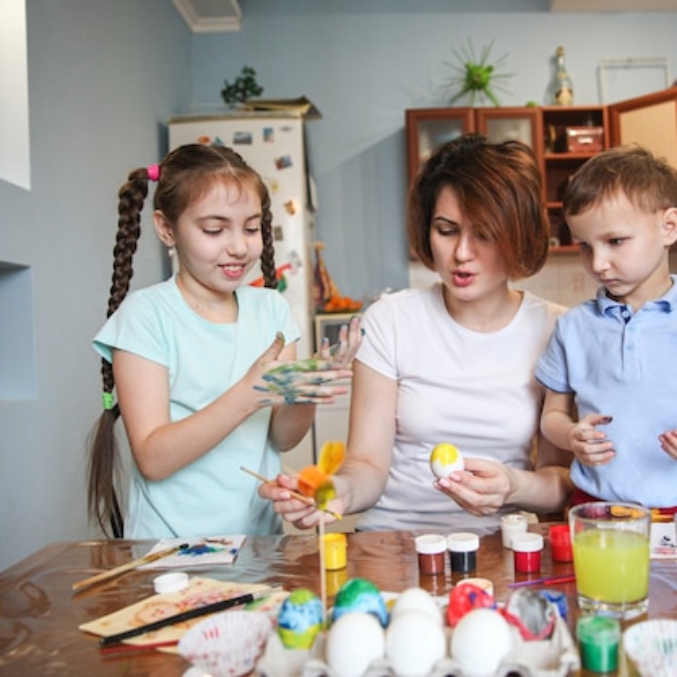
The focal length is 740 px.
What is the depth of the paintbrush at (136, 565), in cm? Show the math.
Edge pixels: (72, 589), (186, 543)
Physical size parallel to the image plane ≈ 17.7 cm
Size in pixels = sqrt((186 - 72)^2 + (589 - 543)^2) = 123 px
Distance = focal length * physical size / size in pixels = 740 * 17.7 / 123 = 106.5 cm
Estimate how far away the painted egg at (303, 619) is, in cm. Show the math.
Edge pixels: (300, 588), (300, 650)
Physical size parallel to the image plane ≈ 5.9 cm
Size in pixels = 650 - 588 = 62 px
Distance = focal length * physical size / size in pixels = 740 * 5.9 / 62 = 70.4 cm
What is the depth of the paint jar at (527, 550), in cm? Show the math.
Edge pixels: (527, 532), (527, 573)
Physical size parallel to the image plane ≈ 5.6 cm
Size in pixels = 573 - 532 = 41 px
Distance = focal length * physical size / size in pixels = 740 * 5.6 / 41 = 101.1 cm
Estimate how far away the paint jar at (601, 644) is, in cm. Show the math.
Edge pixels: (598, 615), (598, 674)
Physical size parallel to the image plane ≈ 5.6 cm
Size in pixels = 674 - 615 = 59 px
Distance = focal length * physical size / size in pixels = 740 * 5.6 / 59 = 70.2 cm
